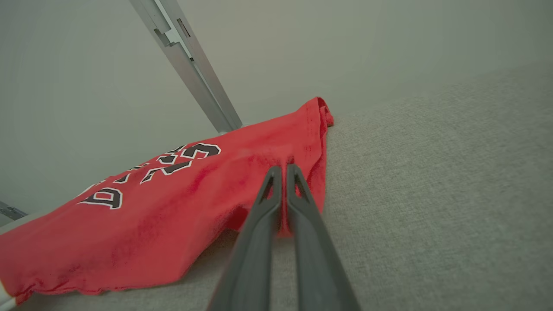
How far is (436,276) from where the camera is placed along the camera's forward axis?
0.108 meters

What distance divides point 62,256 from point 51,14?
0.488 m

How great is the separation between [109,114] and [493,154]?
0.707m

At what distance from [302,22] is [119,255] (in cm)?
44.7

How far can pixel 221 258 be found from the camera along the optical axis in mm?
154

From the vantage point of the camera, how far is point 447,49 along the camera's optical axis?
432 millimetres

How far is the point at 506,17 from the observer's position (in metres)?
0.388

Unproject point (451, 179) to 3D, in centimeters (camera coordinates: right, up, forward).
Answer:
(12.1, -1.7, 14.4)

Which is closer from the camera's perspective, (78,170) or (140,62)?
(140,62)

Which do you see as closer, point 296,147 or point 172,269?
point 172,269

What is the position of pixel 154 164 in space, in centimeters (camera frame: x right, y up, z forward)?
(-15.5, -1.3, 27.0)

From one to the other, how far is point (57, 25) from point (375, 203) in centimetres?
63.8

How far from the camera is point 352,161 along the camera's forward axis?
18.6 cm

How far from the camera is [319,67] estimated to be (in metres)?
0.459

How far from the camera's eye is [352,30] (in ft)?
1.349

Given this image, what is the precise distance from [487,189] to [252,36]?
0.428 meters

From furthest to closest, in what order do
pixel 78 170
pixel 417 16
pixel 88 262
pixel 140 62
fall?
pixel 78 170 > pixel 140 62 > pixel 417 16 > pixel 88 262

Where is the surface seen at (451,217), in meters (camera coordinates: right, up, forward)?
(0.106, -0.038, 0.127)

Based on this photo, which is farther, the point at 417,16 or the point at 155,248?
the point at 417,16

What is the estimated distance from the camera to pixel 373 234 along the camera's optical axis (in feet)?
0.439

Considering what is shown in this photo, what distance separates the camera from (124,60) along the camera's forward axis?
45.0 centimetres

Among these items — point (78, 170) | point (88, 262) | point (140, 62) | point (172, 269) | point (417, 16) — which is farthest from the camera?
point (78, 170)

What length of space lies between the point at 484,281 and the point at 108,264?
0.258 meters
